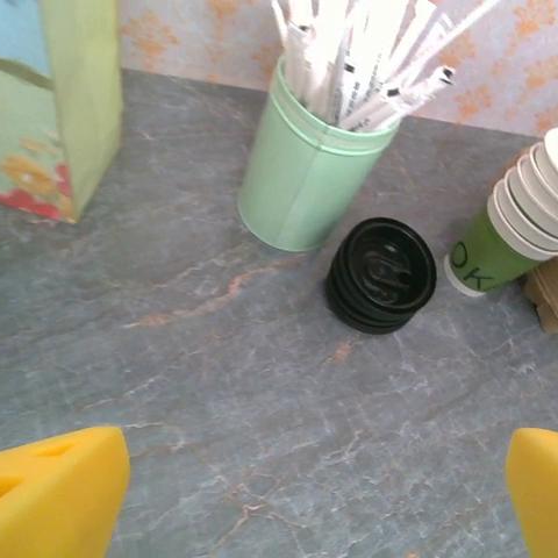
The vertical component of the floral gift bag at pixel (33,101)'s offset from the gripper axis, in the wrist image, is 48 millimetres up.
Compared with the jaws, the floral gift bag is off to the left.
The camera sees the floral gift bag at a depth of 290 millimetres.
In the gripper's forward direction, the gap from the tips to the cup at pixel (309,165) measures 288 millimetres.
